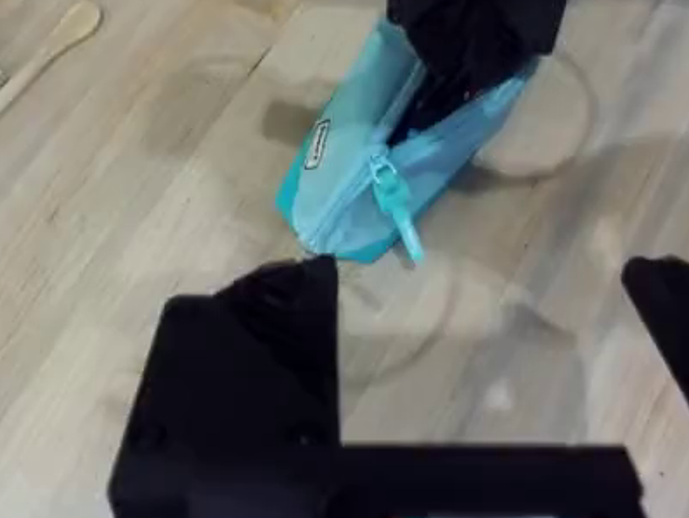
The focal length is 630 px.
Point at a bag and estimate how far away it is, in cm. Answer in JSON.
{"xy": [362, 184], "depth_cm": 33.6}
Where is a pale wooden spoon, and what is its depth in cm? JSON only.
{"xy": [77, 26], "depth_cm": 45.9}
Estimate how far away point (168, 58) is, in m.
0.454
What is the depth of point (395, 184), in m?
0.332
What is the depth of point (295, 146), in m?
0.435
